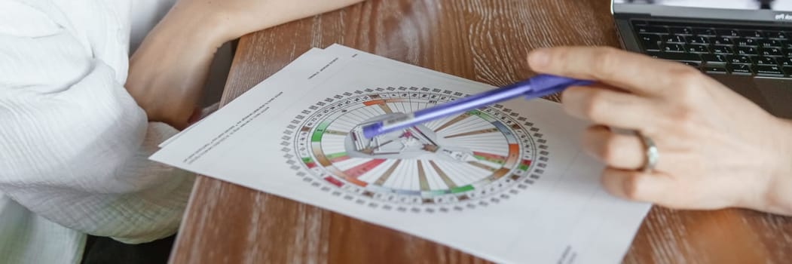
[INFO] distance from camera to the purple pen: 54.5 cm
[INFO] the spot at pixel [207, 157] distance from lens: 55.9 cm
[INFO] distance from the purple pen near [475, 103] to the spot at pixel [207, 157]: 13.3 cm
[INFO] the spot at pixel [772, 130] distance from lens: 54.7 cm
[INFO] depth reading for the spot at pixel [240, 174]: 54.7 cm
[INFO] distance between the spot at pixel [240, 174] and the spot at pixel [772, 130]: 25.5 cm
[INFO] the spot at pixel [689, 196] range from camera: 53.4 cm
